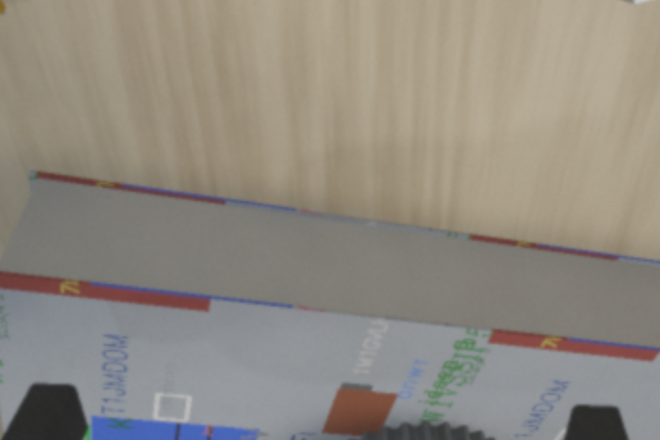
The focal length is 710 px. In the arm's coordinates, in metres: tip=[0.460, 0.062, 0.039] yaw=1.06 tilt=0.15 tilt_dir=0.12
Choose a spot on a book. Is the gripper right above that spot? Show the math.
Book: pixel (393, 333)
Where the gripper would land: (322, 204)
Gap right in the image ≈ 0.017 m
Gap up in the image ≈ -0.012 m
Image right, in the arm's axes = (cos(yaw), sin(yaw)) = (cos(1.06), sin(1.06)) = (0.489, 0.872)
Image up, in the arm's axes = (-sin(yaw), cos(yaw)) = (-0.872, 0.489)
Move = gap right * image right + gap up * image up = 0.017 * (0.489, 0.872) + (-0.012) * (-0.872, 0.489) = (0.019, 0.009) m
Target = tip + move = (0.460, 0.062) + (0.019, 0.009) = (0.479, 0.071) m
Length of the move = sqrt(0.019^2 + 0.009^2) = 0.021 m
Lined up (within 0.02 m)? 0.021 >= 0.02, so no
